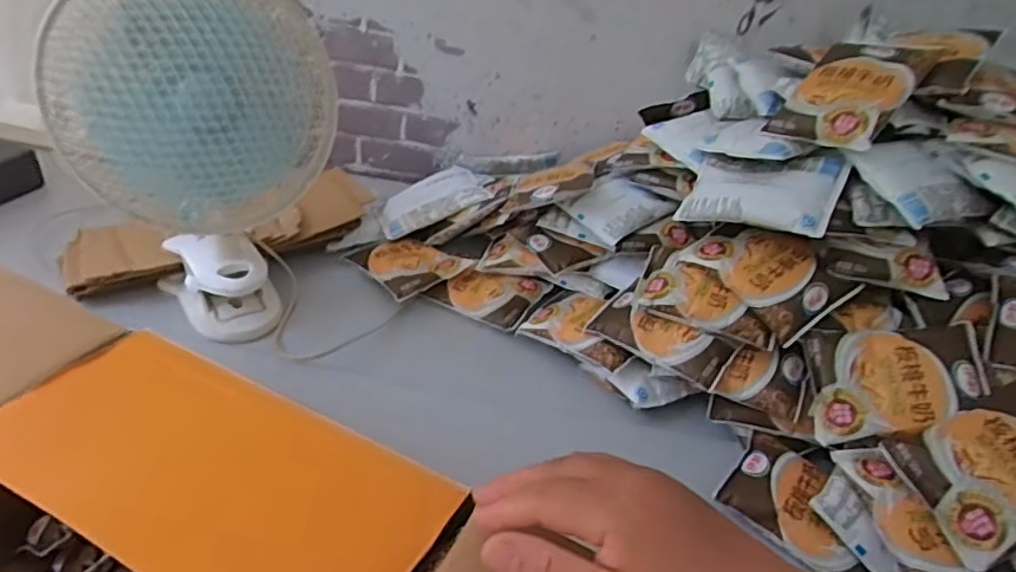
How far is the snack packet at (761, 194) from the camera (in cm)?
60.3
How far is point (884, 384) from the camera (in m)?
0.526
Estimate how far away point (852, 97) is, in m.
0.586
